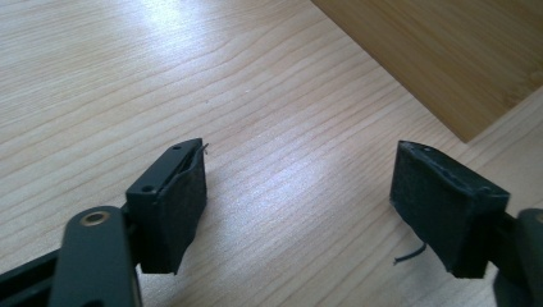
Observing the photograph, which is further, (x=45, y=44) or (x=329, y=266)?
(x=45, y=44)

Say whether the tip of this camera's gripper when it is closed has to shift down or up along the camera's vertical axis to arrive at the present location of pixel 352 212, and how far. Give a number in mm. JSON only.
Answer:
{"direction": "down", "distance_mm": 20}

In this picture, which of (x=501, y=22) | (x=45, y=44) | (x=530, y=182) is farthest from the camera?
(x=45, y=44)

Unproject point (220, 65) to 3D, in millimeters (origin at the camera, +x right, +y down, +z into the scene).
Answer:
(-25, -43, 136)

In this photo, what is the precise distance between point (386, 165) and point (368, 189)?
0.014 meters

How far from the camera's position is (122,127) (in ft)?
0.384

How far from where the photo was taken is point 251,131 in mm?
120

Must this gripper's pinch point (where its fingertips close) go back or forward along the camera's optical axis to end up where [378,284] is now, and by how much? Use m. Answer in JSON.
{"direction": "back", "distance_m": 0.019}

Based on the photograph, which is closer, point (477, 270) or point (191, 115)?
point (477, 270)

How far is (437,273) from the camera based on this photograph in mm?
96

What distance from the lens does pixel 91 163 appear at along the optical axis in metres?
0.109

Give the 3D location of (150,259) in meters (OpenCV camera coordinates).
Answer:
(-0.029, 0.025, 0.066)

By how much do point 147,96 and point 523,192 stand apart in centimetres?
16.3

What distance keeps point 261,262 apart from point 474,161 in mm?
98

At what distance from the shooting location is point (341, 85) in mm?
134

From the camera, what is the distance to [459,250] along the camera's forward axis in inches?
2.55

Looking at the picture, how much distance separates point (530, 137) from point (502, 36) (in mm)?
59

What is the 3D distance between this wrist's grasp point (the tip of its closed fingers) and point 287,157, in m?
0.004

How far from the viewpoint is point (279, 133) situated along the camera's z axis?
12.0 centimetres

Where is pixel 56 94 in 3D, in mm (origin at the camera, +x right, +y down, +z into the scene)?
(-96, -27, 123)

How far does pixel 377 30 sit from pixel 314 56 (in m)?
0.032

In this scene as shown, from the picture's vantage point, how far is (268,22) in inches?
6.03

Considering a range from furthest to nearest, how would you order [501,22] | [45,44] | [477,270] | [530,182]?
[45,44], [530,182], [501,22], [477,270]

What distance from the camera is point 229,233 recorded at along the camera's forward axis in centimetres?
9.9

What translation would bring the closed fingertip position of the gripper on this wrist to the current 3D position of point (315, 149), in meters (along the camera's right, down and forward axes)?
(0.009, -0.004, 0.005)

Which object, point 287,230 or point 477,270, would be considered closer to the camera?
point 477,270

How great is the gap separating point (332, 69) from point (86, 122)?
115 mm
